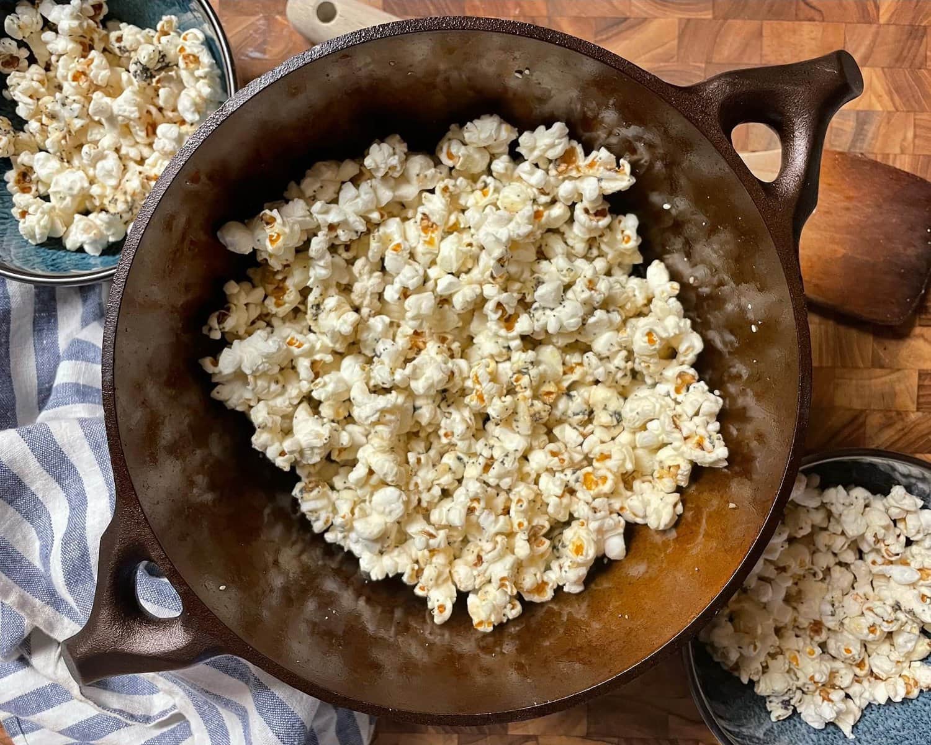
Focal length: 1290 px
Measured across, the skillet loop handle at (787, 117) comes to 6 cm.
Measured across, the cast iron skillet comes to 26 cm.
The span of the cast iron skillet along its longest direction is 37 cm.
